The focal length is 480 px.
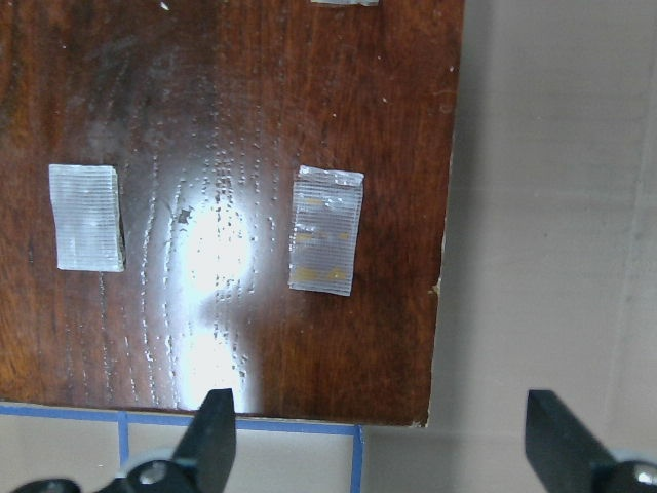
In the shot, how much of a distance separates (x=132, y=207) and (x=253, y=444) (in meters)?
0.322

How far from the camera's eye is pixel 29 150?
22.8cm

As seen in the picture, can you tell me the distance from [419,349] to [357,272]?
5.0cm

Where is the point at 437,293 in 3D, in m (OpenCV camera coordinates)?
(0.052, 0.022, 0.231)

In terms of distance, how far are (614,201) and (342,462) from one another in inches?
13.93

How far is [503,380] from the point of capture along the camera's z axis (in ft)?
1.491

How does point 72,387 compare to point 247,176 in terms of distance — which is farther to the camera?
point 72,387

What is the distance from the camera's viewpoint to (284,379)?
9.52 inches

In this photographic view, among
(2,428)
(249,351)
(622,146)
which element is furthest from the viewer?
(2,428)

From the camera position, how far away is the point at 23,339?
24.3 cm

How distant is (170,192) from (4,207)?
0.084 m

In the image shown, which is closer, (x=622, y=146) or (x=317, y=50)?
(x=317, y=50)

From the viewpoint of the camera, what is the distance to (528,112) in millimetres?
413

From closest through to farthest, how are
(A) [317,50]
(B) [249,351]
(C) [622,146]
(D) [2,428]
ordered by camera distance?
(A) [317,50] < (B) [249,351] < (C) [622,146] < (D) [2,428]

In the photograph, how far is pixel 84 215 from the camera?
0.228 metres

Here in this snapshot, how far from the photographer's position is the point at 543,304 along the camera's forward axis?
1.448ft

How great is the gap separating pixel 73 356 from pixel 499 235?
0.348m

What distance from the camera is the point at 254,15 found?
0.704ft

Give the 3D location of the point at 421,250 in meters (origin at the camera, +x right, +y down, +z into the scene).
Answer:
(0.043, 0.001, 0.228)

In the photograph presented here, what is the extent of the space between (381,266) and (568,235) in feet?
0.907

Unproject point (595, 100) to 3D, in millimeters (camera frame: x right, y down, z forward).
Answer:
(228, -128, 410)

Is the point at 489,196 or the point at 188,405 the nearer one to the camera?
the point at 188,405

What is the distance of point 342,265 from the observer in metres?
0.230
